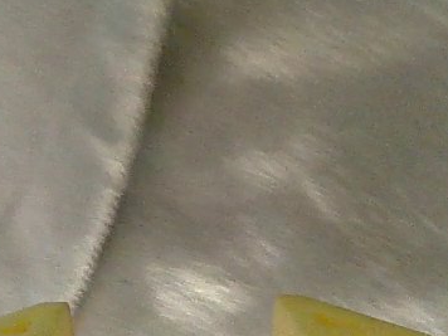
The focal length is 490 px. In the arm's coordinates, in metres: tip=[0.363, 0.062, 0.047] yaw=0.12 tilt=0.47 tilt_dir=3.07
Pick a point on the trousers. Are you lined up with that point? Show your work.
Trousers: at (303, 86)
Where the gripper would land: (228, 240)
Offset right in the image ≈ 0.016 m
Offset up in the image ≈ 0.040 m
Image right, in the arm's axes = (cos(yaw), sin(yaw)) = (cos(0.12), sin(0.12)) = (0.993, 0.120)
Image up, in the arm's axes = (-sin(yaw), cos(yaw)) = (-0.120, 0.993)
Move = offset right × image right + offset up × image up = 0.016 × (0.993, 0.120) + 0.040 × (-0.120, 0.993) = (0.011, 0.042) m
New position = tip + move = (0.363, 0.062) + (0.011, 0.042) = (0.374, 0.104) m
Length of the move = √(0.011² + 0.042²) = 0.043 m
Lined up (within 0.02 m)? 0.043 ≥ 0.02, so no
